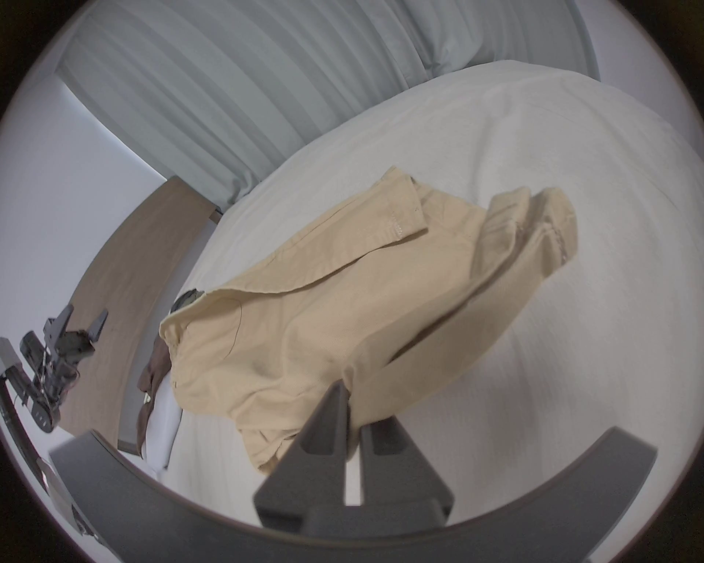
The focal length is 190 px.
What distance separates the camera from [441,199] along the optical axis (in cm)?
13.8

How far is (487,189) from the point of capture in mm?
135

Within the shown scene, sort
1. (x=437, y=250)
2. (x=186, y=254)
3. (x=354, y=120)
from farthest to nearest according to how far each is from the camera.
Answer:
(x=186, y=254) > (x=354, y=120) > (x=437, y=250)

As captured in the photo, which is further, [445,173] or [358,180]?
[358,180]

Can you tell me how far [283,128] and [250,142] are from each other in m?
0.21

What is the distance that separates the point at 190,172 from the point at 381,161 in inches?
50.95

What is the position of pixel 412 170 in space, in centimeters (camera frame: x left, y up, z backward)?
(-7.8, 14.2, -21.5)

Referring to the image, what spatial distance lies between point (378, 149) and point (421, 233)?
284 mm

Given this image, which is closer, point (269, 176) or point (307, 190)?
point (307, 190)

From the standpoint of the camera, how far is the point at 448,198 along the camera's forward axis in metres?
0.14

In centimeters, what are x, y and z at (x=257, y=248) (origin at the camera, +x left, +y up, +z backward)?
(19.4, 6.9, -36.6)

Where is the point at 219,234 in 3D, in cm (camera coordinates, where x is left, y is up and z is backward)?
(63.9, 23.1, -79.6)

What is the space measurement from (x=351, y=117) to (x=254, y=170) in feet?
2.10

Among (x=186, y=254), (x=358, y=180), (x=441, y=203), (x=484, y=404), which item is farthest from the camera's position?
(x=186, y=254)

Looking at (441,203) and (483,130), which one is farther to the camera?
(483,130)

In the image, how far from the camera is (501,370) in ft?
0.26

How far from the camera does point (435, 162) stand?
0.20 meters

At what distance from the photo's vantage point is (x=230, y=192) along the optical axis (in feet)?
3.39

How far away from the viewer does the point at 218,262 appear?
0.52 meters

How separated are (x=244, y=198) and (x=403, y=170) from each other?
1.11 m

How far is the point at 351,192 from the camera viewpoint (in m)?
0.27

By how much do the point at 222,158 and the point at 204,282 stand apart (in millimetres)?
887

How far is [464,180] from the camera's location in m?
0.16
